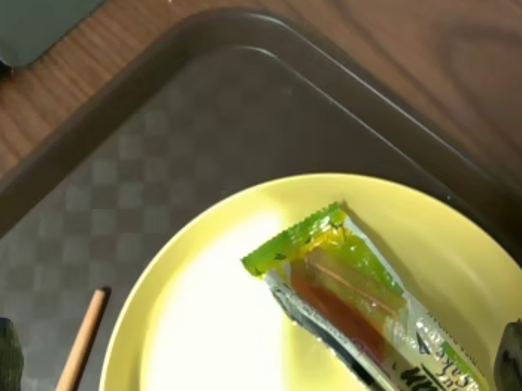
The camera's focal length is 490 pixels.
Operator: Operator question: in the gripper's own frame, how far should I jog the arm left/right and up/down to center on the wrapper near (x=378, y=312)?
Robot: 50 mm to the right, 56 mm down
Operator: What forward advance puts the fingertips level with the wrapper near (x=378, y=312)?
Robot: 86 mm
